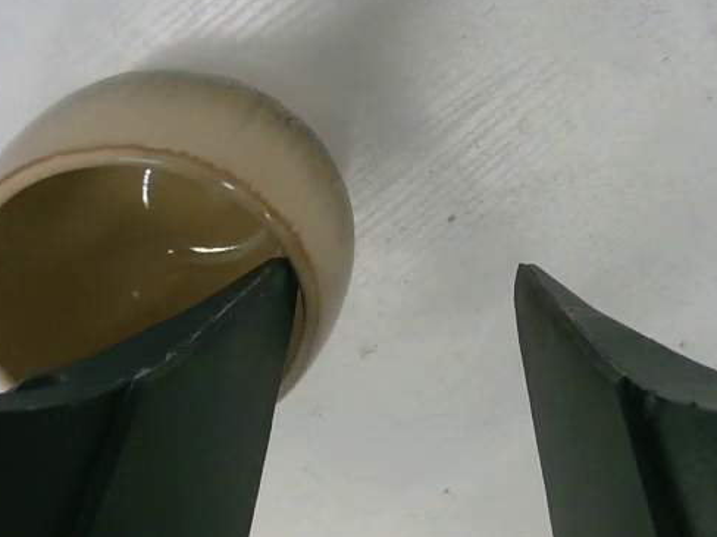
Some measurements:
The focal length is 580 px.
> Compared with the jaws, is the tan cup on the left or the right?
left
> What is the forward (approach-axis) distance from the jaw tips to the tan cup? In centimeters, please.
5.4 centimeters
